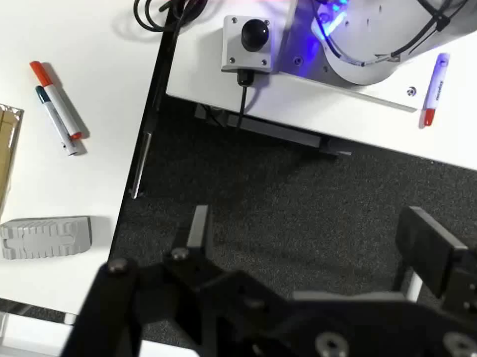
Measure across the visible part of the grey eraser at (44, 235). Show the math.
Physical size ≈ 6.3 cm
Endpoints: (44, 218), (46, 256)
Size in the image = √((46 − 44)² + (256 − 218)²) = 38 px
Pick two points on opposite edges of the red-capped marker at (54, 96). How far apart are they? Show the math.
Physical size ≈ 13.9 cm
Endpoints: (34, 61), (78, 138)
Size in the image = √((78 − 34)² + (138 − 61)²) = 89 px
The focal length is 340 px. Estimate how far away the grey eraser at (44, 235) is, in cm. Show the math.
Depth = focal length × physical size / size in the image = 340 × 6.3 / 38 = 56.4 cm
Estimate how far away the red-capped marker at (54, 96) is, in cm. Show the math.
Depth = focal length × physical size / size in the image = 340 × 13.9 / 89 = 53.1 cm
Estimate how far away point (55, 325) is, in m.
0.68
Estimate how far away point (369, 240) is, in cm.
141.9
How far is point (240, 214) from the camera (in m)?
1.37
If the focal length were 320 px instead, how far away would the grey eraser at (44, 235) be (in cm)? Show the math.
Depth = focal length × physical size / size in the image = 320 × 6.3 / 38 = 53.1 cm
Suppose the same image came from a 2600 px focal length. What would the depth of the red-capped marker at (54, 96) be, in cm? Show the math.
Depth = focal length × physical size / size in the image = 2600 × 13.9 / 89 = 406.1 cm
